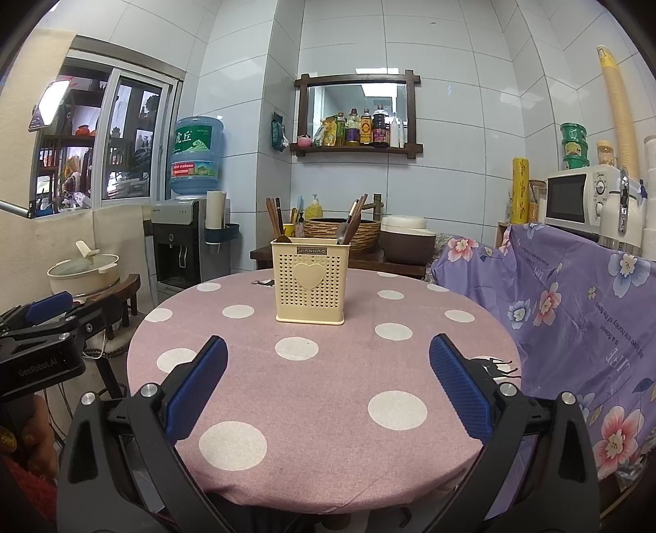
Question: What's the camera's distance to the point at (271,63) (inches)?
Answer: 41.0 in

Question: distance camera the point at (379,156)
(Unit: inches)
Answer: 53.5 in

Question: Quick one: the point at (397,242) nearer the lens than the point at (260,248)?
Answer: yes

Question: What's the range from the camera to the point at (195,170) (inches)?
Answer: 39.2 in

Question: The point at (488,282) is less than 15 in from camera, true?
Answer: no

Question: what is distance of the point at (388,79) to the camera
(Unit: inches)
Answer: 46.4 in

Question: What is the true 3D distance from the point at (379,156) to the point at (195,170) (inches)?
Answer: 39.6 in

